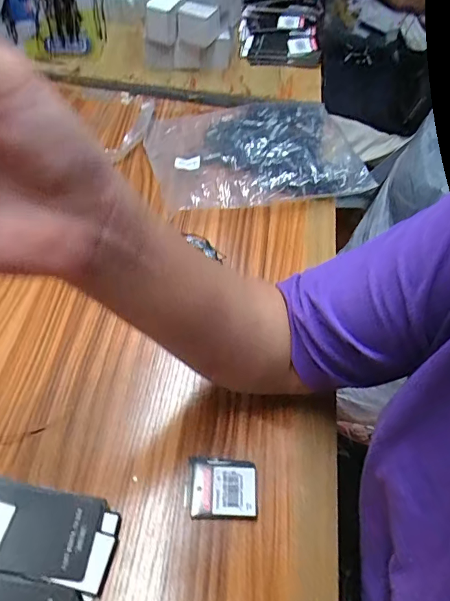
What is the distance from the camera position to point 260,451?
370 millimetres

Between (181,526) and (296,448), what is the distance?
110 mm

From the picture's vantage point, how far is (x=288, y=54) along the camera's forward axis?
693 mm

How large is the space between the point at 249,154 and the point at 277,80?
194mm

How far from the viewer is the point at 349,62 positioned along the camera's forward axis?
1080 millimetres

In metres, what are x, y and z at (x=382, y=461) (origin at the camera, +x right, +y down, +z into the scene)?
(0.102, 0.104, 0.291)

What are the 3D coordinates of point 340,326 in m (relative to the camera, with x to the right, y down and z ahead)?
(0.078, 0.018, 0.302)

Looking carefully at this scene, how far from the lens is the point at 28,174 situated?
0.481ft

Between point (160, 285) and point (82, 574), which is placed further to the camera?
point (82, 574)

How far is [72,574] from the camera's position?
297mm

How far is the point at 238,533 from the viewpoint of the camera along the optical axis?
334 mm

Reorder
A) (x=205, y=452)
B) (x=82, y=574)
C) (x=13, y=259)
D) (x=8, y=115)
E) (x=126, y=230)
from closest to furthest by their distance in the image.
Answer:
(x=8, y=115) → (x=13, y=259) → (x=126, y=230) → (x=82, y=574) → (x=205, y=452)

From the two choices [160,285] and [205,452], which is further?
[205,452]

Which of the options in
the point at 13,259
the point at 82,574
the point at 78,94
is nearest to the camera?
the point at 13,259

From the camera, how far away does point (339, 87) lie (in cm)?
102.5

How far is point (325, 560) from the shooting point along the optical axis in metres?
0.33

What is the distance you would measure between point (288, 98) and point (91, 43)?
304 millimetres

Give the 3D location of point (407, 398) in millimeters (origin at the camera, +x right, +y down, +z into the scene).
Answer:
(111, 60, 272)

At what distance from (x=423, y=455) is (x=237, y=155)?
1.295 feet

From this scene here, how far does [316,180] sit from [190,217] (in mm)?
154

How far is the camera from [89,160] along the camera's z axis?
0.16m

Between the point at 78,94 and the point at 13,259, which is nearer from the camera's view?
the point at 13,259

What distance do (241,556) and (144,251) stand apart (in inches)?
9.78
